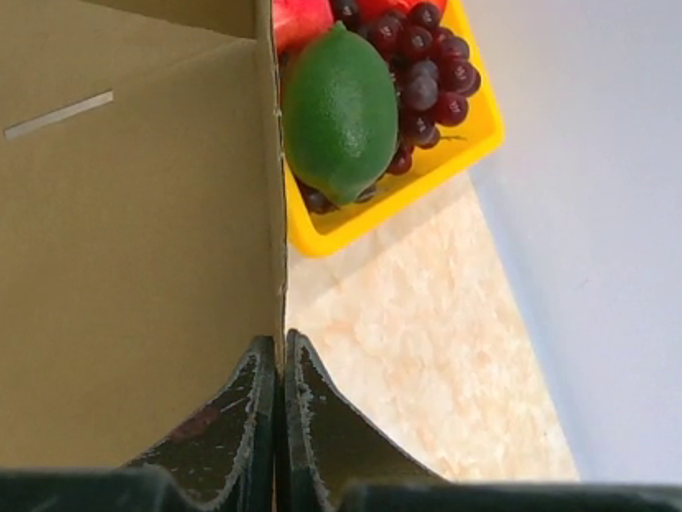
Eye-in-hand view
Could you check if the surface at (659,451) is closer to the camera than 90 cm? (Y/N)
Y
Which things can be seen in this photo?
A cardboard box, a yellow container, a green fruit, dark red grapes, some red items, a light patterned surface and a dark gripper are in view.
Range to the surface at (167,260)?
The surface at (167,260) sits about 19.7 cm away.
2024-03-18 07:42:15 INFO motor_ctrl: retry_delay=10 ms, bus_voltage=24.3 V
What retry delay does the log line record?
10 ms
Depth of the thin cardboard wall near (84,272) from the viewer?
Looks like 21.3 cm.
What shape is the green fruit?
oval with a pointed tip
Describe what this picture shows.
A gripper's dark jaws are at the edge of a cardboard box, with a yellow container of fruit beside it on a light patterned surface.
